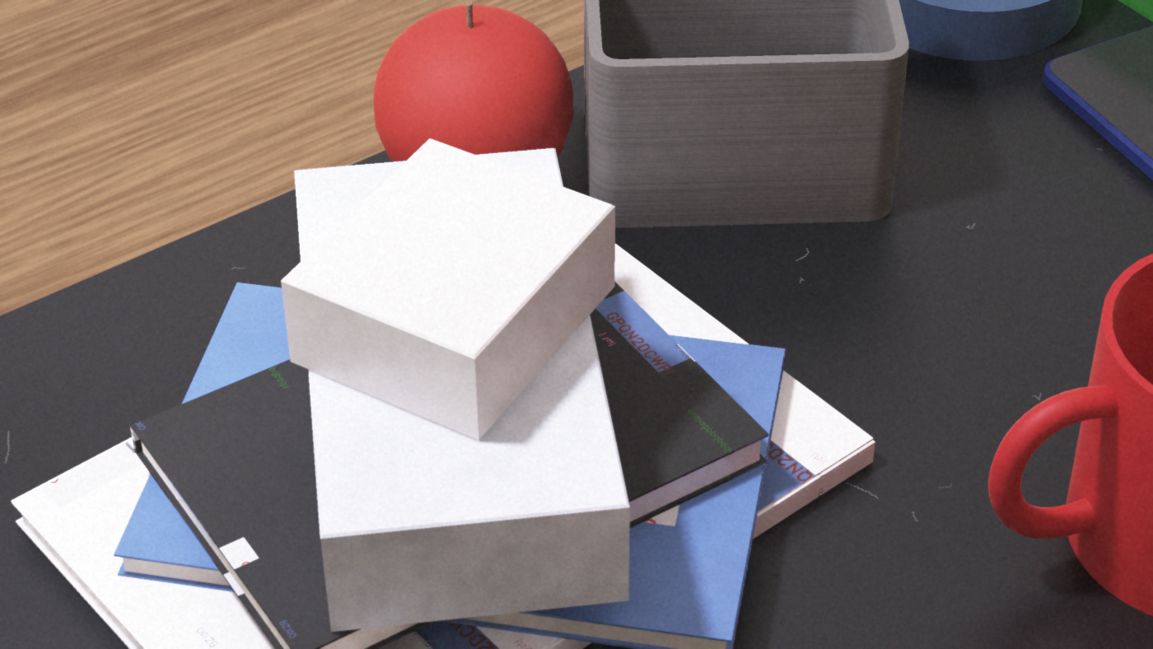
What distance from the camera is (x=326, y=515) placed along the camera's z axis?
0.673 m

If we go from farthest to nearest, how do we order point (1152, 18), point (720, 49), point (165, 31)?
1. point (165, 31)
2. point (1152, 18)
3. point (720, 49)

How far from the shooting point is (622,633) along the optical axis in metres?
0.718

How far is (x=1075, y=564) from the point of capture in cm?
75.9

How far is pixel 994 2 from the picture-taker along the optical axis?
957 mm

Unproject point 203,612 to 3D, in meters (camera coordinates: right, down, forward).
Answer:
(-0.116, 0.089, 0.732)

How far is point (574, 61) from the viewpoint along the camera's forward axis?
2.528 meters

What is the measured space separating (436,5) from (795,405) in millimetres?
1864

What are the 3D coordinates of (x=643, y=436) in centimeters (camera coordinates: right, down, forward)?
(2.2, 3.6, 75.6)

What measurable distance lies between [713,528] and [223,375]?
17.8cm

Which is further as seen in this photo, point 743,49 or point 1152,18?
point 1152,18

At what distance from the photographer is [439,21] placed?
87.2cm

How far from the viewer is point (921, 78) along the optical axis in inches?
37.75

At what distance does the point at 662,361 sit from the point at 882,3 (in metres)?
0.185

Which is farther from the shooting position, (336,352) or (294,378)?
(294,378)

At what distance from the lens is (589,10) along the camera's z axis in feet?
2.841

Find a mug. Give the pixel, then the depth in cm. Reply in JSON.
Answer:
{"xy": [1104, 451], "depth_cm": 72.5}

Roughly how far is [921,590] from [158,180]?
1727 mm

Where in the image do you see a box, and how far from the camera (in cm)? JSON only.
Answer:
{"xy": [450, 287], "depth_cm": 69.5}
